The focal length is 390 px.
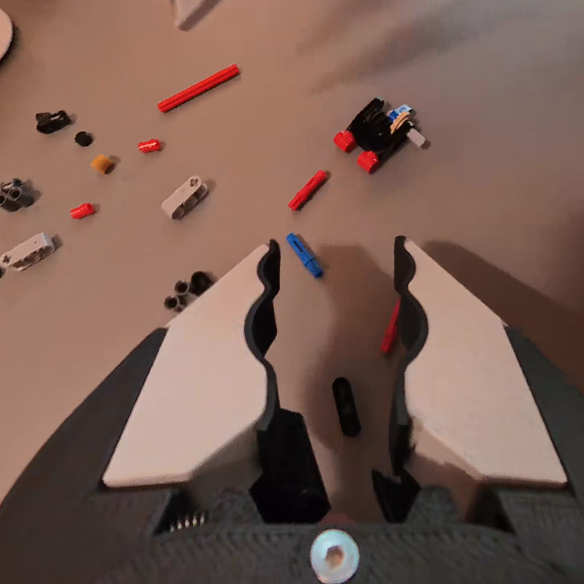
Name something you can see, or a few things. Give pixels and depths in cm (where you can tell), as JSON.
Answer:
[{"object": "long red axle", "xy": [198, 88], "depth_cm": 21.5}, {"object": "short red axle", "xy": [308, 190], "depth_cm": 18.4}, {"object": "thin red axle", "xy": [392, 326]}, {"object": "blue pin", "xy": [304, 255], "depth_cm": 17.7}]

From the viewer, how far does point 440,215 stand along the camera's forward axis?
0.17 meters

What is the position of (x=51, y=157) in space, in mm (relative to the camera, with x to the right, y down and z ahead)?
(-127, -73, 228)

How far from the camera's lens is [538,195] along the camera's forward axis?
16.6 centimetres

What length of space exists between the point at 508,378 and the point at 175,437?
0.06 metres

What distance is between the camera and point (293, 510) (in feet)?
0.48

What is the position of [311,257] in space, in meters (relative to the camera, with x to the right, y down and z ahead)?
(0.010, -0.016, 0.176)

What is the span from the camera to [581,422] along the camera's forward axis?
0.07m

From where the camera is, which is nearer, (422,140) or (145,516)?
(145,516)

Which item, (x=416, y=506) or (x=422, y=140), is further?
(x=422, y=140)

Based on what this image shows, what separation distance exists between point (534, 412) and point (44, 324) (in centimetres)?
20.8

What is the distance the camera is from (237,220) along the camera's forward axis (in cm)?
19.4

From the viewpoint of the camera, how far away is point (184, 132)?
0.21 metres

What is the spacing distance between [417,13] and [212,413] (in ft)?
0.77

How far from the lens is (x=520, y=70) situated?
18.3 centimetres

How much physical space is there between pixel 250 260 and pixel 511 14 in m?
0.20

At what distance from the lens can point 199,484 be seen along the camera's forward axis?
0.07 m
